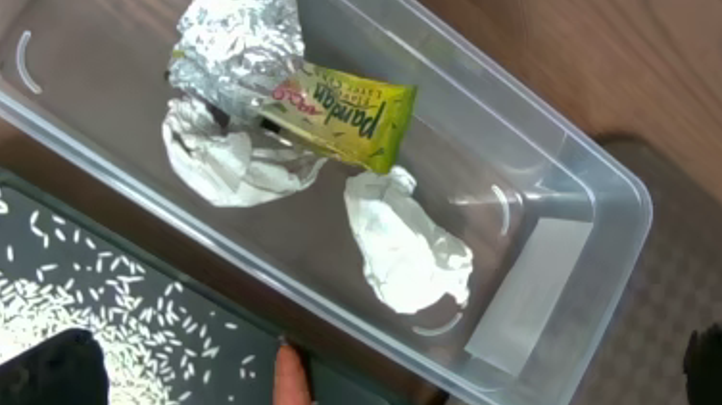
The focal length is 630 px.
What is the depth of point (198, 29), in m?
0.32
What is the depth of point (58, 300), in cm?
30.2
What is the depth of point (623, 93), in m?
0.43
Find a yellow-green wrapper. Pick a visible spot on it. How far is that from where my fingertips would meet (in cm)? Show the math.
Where the fingertips would meet: at (385, 360), depth ≈ 9.5 cm
Yellow-green wrapper: at (342, 110), depth ≈ 32.3 cm
Ahead = object depth − fingertip depth = 32.3 − 9.5 = 22.8 cm
Right of the fingertips ≈ -2.4 cm
Down from the fingertips ≈ -4.9 cm
Total distance = √(ahead² + right² + down²) = √(22.8² + (-2.4)² + (-4.9)²) = 23.4 cm
